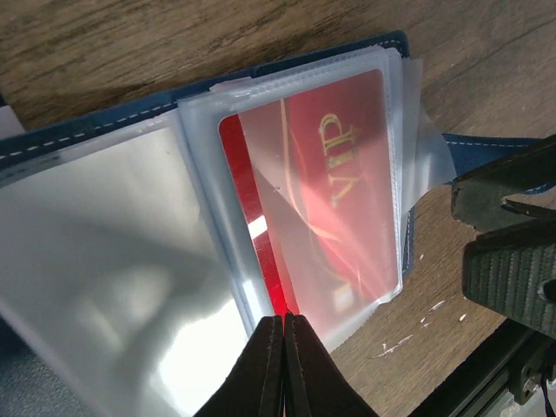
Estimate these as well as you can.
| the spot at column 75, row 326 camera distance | 8.8cm. |
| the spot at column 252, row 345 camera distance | 7.4cm. |
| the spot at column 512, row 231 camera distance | 7.2cm. |
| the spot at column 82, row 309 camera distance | 8.8cm. |
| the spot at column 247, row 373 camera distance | 6.3cm. |
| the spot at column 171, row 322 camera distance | 10.1cm. |
